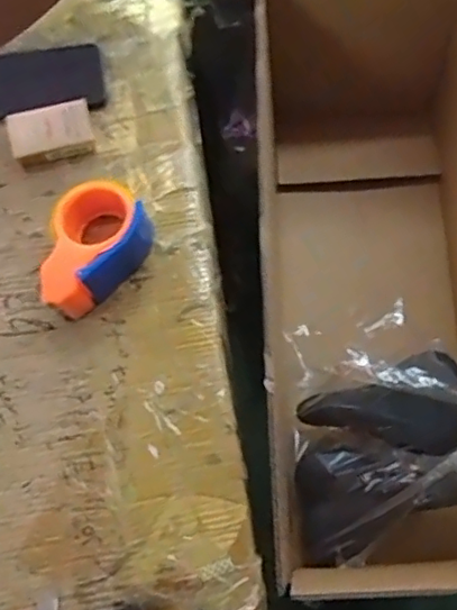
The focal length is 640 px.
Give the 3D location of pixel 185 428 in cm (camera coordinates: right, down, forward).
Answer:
(-4.1, 12.2, 64.2)

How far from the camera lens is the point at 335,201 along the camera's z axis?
3.636 ft

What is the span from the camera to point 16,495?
63.5cm

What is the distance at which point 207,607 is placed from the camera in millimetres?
583

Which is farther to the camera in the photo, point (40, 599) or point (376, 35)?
point (376, 35)

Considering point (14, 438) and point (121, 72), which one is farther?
point (121, 72)

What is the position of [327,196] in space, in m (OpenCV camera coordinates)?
(0.172, -0.189, 1.109)

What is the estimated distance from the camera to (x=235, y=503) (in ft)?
2.022

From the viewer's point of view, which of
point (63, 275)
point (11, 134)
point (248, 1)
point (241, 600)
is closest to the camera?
point (241, 600)

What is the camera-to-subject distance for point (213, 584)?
1.934ft

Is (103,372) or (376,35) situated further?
(376,35)

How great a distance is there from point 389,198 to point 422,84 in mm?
211

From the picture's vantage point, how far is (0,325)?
2.281ft

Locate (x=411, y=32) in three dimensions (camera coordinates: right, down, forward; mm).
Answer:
(304, -453, 1051)

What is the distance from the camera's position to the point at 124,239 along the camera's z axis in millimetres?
662

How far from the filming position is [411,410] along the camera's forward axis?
92.2 cm

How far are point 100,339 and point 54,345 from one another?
0.047 metres

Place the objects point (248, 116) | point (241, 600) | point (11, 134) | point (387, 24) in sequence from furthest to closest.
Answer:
point (248, 116), point (387, 24), point (11, 134), point (241, 600)

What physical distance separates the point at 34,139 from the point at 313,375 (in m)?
0.486

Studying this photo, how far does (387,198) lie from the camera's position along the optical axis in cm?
110.7

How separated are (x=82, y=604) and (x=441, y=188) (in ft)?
2.807

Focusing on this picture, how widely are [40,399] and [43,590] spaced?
0.591 feet

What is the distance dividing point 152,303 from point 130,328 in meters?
0.034
